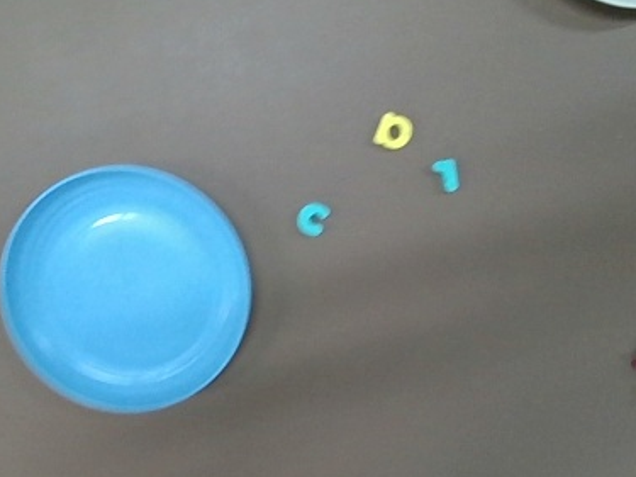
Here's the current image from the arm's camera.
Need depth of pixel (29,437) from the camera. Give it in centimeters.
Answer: around 53.0 centimeters
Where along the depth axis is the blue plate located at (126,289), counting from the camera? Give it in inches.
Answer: around 20.5 inches
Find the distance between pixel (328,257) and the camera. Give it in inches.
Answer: around 21.4 inches
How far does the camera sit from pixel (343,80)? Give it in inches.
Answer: around 20.8 inches
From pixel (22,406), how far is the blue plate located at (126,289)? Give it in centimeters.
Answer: around 14.0 centimeters
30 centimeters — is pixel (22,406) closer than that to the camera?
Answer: nope
